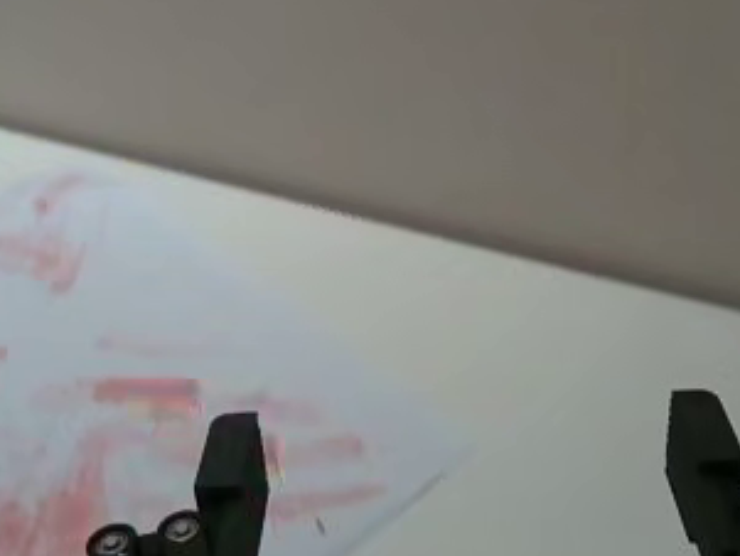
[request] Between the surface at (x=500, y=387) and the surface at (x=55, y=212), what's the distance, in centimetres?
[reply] 25.4 cm
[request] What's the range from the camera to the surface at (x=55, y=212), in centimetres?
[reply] 51.0 cm
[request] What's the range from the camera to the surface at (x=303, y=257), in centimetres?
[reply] 47.7 cm
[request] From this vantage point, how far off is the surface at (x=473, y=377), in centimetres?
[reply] 40.5 cm
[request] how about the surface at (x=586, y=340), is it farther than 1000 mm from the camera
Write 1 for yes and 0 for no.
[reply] 0
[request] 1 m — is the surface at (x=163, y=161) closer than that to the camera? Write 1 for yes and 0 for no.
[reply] 1
